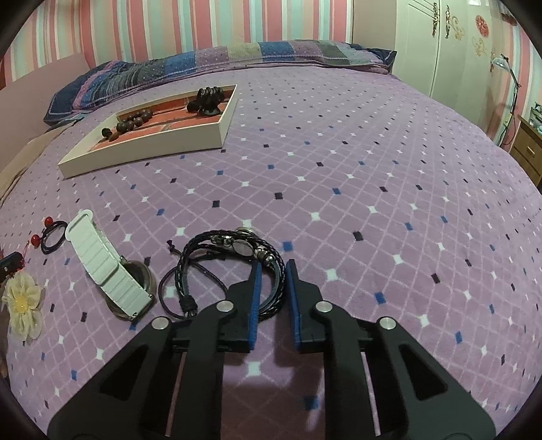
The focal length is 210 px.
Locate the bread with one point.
no bread visible
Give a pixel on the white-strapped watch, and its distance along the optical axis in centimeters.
(108, 267), 9.1cm
